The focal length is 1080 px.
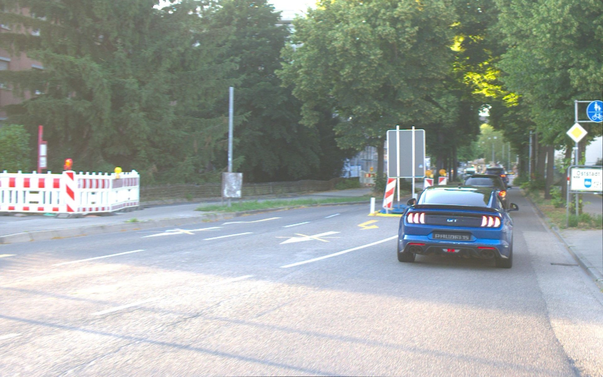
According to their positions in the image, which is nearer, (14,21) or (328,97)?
(14,21)

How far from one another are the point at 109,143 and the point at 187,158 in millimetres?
3297

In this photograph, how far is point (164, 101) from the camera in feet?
138

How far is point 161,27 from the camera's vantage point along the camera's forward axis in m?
45.3

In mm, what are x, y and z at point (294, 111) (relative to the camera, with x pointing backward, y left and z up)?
(-63267, 303, 4306)

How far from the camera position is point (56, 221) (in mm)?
24452

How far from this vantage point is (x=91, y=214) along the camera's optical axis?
2745 centimetres

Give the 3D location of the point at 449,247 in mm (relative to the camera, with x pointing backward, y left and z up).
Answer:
(-16899, -2355, -975)

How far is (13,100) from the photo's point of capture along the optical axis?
49602mm

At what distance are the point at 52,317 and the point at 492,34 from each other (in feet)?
185

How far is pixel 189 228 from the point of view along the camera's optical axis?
2559 centimetres

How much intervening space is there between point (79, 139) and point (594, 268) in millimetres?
29279

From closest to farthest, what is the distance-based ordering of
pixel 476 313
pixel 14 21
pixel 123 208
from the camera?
pixel 476 313 → pixel 123 208 → pixel 14 21

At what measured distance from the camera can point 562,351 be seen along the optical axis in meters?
9.77

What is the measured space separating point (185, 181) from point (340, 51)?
13.8m

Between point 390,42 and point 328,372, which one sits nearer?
point 328,372

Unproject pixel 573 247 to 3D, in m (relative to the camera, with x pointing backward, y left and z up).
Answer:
(-23.82, -6.08, -1.39)

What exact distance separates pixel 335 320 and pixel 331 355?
6.92ft

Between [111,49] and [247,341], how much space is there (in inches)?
1403

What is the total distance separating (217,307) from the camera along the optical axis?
464 inches

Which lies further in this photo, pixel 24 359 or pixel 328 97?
pixel 328 97

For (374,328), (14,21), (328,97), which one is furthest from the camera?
(328,97)

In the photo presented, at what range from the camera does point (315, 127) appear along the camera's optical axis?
64.9 meters
